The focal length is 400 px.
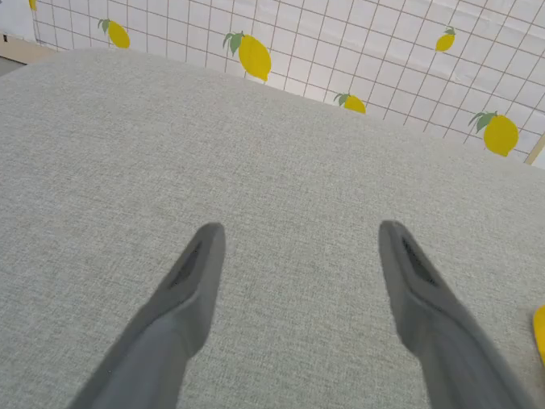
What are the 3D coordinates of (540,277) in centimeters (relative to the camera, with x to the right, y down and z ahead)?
(17.8, 4.8, 25.2)

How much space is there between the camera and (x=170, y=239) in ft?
0.743

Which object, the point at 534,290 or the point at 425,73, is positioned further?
the point at 425,73

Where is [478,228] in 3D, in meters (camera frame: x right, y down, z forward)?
(0.151, 0.018, 0.281)

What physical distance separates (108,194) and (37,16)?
1.010 m

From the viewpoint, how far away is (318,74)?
90.9cm

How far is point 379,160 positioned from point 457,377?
0.936 feet

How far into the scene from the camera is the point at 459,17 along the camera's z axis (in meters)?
0.770

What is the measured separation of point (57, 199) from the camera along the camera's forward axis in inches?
9.34

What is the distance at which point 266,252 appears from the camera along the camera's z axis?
23.0 centimetres

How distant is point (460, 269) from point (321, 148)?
0.147 metres

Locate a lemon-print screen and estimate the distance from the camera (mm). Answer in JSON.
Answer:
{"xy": [336, 2], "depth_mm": 810}

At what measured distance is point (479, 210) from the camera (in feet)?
0.987

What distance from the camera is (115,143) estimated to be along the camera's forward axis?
0.289 m

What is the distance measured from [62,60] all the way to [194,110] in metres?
0.169

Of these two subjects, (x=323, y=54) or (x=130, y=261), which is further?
(x=323, y=54)

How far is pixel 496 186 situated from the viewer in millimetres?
341
